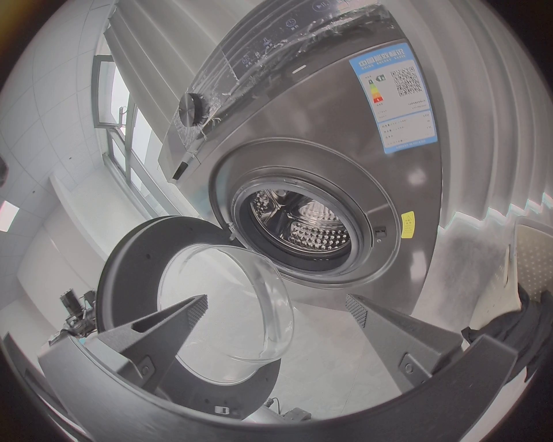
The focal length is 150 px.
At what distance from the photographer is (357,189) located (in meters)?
0.195

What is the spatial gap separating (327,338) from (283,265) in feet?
1.266

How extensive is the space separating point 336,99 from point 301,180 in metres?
0.126

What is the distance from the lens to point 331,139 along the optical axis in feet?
0.528

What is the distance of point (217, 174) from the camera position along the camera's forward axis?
29.4cm

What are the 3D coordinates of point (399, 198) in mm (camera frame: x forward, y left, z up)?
(167, -168, 31)

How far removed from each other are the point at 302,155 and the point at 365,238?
0.187 meters

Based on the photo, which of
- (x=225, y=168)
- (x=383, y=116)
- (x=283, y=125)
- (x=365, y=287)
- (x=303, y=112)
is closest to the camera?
(x=383, y=116)

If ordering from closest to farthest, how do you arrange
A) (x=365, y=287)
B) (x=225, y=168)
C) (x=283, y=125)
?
(x=283, y=125) < (x=225, y=168) < (x=365, y=287)

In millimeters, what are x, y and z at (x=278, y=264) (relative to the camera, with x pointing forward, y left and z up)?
(465, -8, -140)

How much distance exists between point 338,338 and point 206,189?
2.294 ft

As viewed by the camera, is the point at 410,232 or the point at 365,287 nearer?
the point at 410,232

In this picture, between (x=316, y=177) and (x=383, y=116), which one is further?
(x=316, y=177)

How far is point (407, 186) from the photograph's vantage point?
0.498 ft

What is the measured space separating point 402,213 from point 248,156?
0.255 m

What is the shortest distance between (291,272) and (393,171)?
1.289 feet

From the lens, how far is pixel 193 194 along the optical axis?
0.398 meters

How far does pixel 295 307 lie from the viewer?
2.240 feet

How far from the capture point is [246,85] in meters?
0.144

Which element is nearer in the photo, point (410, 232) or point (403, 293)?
point (410, 232)

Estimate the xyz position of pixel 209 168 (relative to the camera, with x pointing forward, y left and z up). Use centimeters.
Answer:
(28.8, 14.0, 11.0)

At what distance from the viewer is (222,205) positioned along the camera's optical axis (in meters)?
0.377

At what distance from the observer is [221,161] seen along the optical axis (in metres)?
0.264
